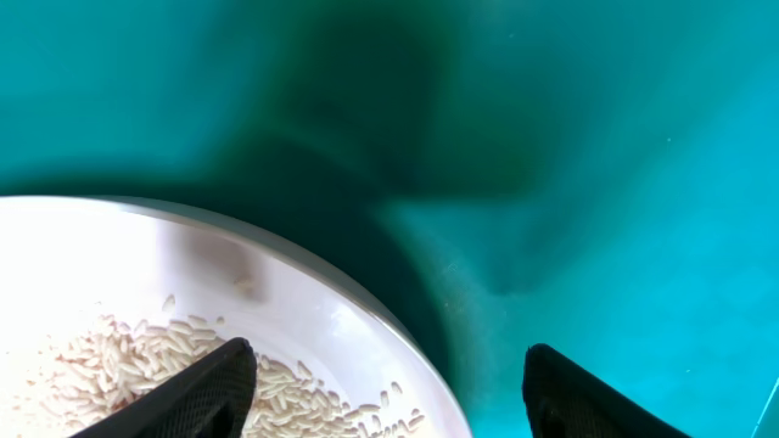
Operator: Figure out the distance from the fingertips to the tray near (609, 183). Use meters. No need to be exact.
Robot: ~0.07 m
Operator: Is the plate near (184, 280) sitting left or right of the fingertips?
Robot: left
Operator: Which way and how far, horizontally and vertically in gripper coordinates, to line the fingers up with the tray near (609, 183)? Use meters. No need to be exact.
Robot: right: 0.06 m / up: 0.04 m
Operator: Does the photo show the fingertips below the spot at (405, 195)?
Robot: yes
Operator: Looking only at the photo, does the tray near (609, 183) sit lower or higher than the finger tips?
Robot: higher
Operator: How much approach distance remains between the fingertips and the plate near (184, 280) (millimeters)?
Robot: ~15 mm
